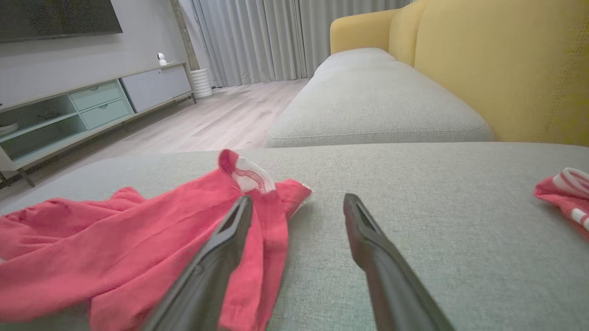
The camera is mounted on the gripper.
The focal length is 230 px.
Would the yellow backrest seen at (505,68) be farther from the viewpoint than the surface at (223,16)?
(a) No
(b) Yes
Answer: a
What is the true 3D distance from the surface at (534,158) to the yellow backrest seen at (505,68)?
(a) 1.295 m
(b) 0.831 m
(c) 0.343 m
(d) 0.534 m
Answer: c
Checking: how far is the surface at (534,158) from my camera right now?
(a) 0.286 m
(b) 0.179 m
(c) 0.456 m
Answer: a
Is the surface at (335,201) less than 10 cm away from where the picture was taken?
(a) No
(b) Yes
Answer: a
